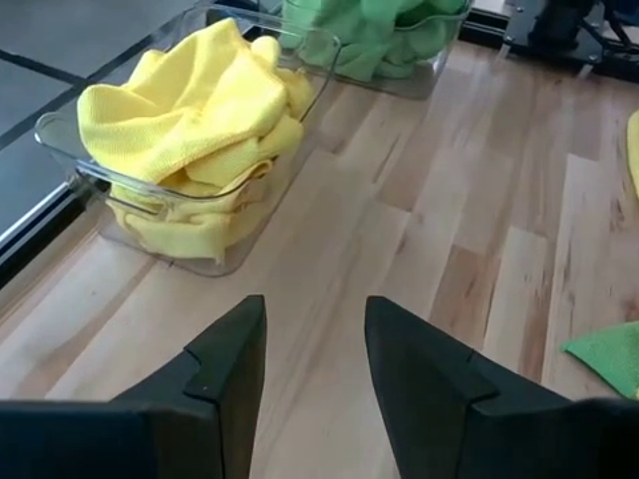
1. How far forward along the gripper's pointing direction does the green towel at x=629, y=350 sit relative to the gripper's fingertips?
about 7 inches
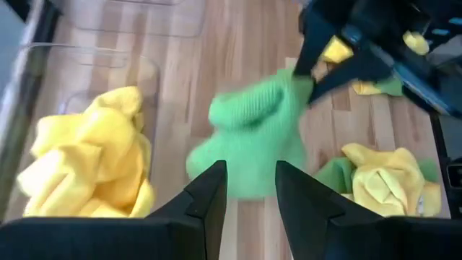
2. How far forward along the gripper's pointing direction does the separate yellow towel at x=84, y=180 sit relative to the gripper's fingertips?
about 5 inches
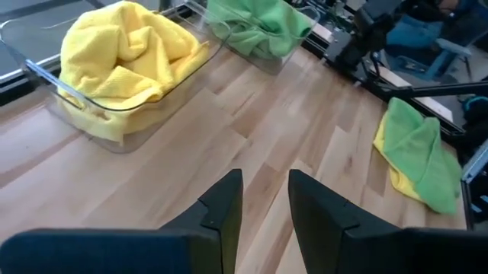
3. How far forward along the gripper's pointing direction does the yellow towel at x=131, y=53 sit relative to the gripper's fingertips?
about 9 inches
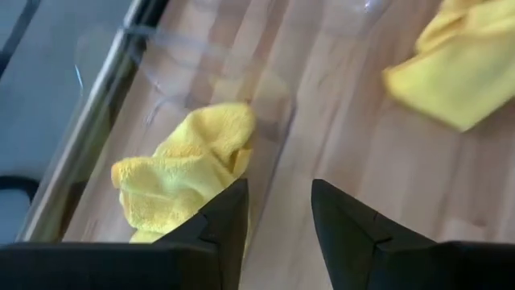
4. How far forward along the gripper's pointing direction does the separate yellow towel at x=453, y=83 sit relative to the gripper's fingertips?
about 6 inches
